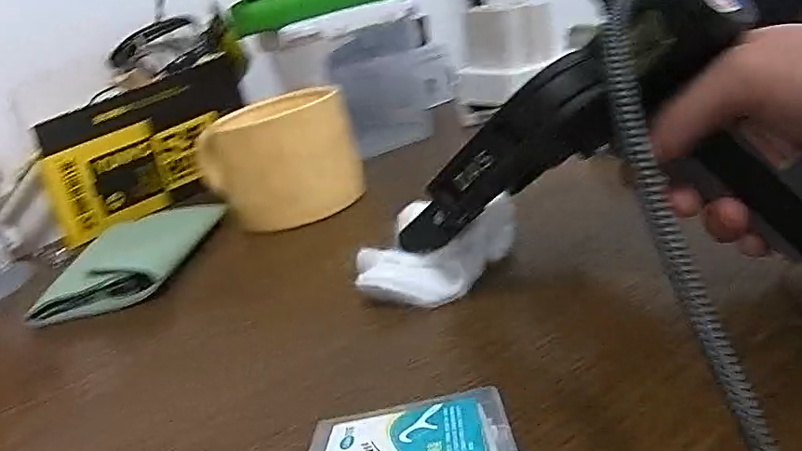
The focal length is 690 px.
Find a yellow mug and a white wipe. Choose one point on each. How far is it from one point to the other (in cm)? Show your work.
Yellow mug: at (281, 158), depth ≈ 44.4 cm
White wipe: at (421, 280), depth ≈ 31.8 cm
Difference across the image ≈ 12.5 cm
Depth difference = 44.4 − 31.8 = 12.6 cm
Straight-line distance = √(difference across the image² + depth difference²) = √(12.5² + 12.6²) = 17.7 cm
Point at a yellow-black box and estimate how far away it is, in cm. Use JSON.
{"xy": [115, 158], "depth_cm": 55.7}
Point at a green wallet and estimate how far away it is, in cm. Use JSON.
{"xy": [131, 259], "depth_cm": 42.6}
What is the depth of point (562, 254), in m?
0.34
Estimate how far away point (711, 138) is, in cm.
22.2
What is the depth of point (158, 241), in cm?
45.9
